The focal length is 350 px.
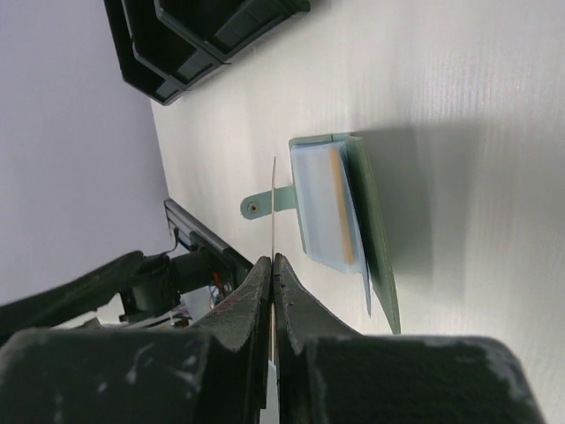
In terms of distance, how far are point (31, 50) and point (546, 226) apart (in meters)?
0.826

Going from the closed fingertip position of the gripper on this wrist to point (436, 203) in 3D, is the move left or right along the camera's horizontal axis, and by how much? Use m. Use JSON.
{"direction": "right", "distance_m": 0.089}

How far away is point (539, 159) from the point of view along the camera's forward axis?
142 mm

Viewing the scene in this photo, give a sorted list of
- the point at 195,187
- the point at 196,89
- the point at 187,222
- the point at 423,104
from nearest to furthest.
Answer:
the point at 423,104 < the point at 196,89 < the point at 195,187 < the point at 187,222

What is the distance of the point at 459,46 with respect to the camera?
0.159 meters

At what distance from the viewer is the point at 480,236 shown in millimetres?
173

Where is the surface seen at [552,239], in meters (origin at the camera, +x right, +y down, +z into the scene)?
(0.115, 0.011, 0.146)

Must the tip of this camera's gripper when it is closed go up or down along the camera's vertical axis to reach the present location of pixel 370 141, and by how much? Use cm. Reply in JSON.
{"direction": "up", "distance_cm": 6.7}

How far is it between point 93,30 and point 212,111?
1.477 ft

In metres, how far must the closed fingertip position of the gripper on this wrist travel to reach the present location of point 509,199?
0.111

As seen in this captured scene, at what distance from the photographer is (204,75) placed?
13.78 inches

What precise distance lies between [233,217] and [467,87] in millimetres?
347

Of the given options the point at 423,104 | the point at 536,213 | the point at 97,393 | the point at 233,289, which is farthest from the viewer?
the point at 233,289

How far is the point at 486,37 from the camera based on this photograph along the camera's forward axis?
148 mm

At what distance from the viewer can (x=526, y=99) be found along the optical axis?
0.462 feet

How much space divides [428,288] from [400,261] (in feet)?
0.080

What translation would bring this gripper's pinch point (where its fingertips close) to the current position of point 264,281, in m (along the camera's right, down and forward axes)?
(-0.002, 0.001, -0.039)

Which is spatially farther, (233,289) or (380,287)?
(233,289)

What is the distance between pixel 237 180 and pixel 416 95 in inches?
10.60

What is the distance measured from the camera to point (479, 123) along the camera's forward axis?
0.523 feet

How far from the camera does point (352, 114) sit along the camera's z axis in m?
0.228

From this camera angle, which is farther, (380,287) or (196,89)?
(196,89)

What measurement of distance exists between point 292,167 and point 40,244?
682 mm

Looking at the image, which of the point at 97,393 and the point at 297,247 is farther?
the point at 297,247

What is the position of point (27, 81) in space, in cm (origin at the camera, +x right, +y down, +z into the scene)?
(-48.3, -25.2, 64.8)

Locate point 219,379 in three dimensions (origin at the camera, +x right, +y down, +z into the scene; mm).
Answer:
(-6, 17, 35)

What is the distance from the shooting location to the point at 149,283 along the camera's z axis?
49.4cm
